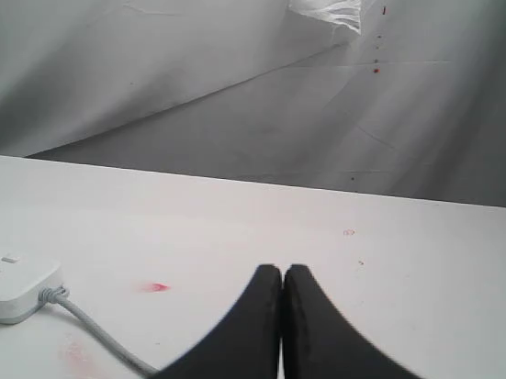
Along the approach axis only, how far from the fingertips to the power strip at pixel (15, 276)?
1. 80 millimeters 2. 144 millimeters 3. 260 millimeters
3.
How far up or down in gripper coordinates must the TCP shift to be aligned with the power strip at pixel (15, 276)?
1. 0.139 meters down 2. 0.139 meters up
1.
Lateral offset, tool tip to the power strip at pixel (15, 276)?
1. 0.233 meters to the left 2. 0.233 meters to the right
1.
